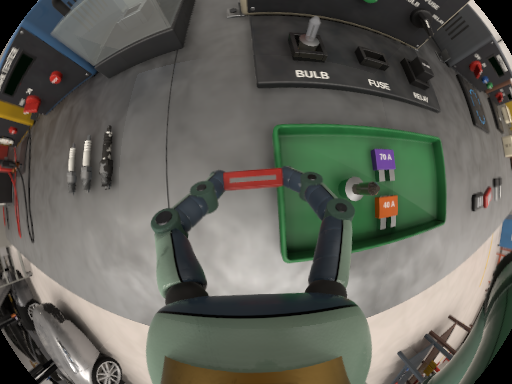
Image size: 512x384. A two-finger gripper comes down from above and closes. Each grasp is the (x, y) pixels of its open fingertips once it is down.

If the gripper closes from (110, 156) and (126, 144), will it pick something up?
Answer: No

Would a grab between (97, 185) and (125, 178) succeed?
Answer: Yes

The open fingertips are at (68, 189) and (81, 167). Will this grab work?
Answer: Yes

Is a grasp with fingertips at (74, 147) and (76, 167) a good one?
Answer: No

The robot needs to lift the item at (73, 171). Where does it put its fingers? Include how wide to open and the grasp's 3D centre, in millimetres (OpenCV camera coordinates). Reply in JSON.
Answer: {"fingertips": [[68, 156], [82, 168]], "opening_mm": 63, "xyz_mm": [-282, -47, 164]}

